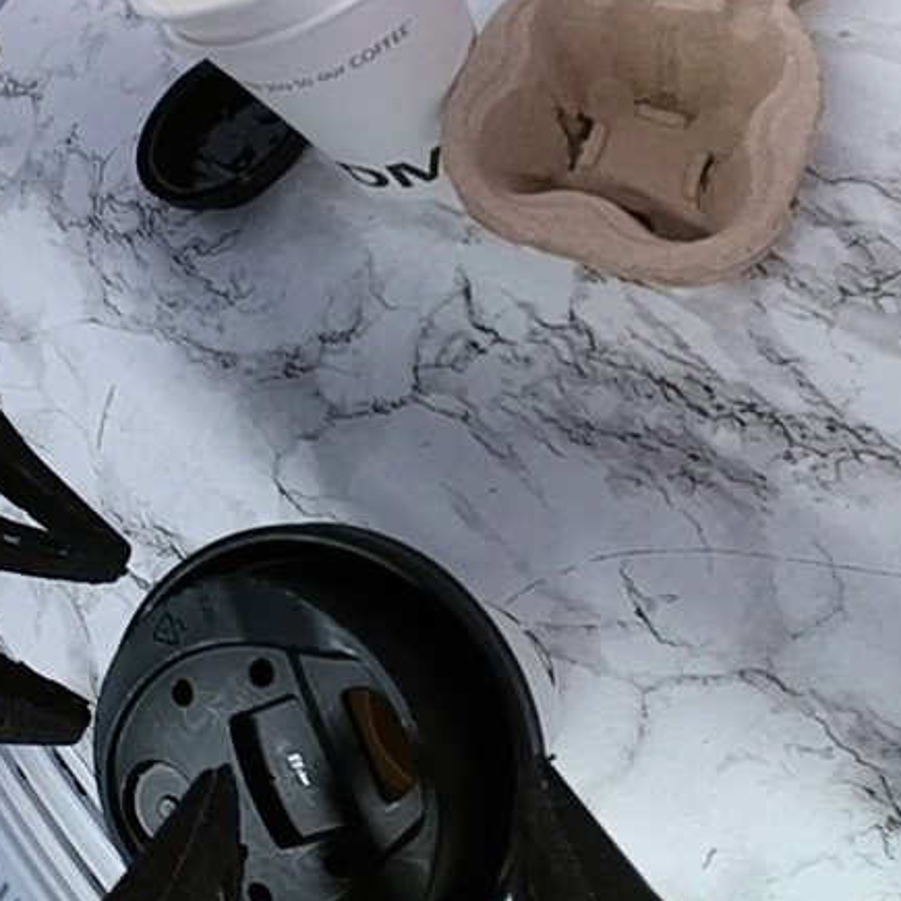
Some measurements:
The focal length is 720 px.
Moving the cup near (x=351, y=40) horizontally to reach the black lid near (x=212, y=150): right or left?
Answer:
left
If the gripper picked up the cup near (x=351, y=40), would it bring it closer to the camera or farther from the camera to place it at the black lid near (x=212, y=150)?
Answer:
farther
